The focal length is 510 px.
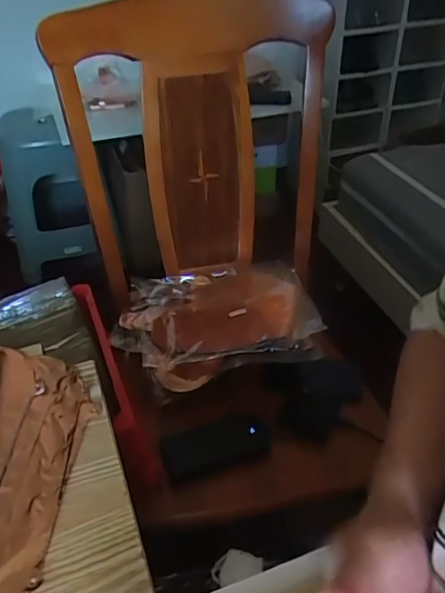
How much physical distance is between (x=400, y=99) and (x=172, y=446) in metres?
2.25

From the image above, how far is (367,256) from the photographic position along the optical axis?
1849mm

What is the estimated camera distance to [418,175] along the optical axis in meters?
1.90

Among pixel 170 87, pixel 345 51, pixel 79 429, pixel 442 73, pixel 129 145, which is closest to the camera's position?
pixel 79 429

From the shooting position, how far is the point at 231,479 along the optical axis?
2.470 feet

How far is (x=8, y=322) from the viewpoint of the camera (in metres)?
0.86

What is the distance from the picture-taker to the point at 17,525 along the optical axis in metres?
0.34

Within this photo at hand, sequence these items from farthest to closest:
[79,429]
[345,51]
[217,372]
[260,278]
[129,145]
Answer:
[345,51], [129,145], [260,278], [217,372], [79,429]

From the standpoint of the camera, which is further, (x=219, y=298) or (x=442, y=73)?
(x=442, y=73)

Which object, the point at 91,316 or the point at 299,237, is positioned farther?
the point at 299,237

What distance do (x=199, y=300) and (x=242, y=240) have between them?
150 mm

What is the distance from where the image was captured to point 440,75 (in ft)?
8.20

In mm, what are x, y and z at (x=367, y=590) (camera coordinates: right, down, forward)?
(69, 139, 237)

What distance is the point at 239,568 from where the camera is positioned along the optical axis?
526mm

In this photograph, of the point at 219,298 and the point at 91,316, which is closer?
the point at 91,316

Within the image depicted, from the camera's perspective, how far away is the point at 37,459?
38.1 cm

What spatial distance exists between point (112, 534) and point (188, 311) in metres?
0.61

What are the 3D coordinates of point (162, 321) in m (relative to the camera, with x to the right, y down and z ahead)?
(-0.105, 0.044, 0.890)

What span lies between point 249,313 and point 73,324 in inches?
11.77

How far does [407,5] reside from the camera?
2385 mm

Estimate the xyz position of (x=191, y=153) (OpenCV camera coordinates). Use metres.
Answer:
(-0.057, -0.257, 0.942)

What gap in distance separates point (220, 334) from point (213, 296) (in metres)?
0.12

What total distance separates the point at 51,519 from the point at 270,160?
2.14 metres
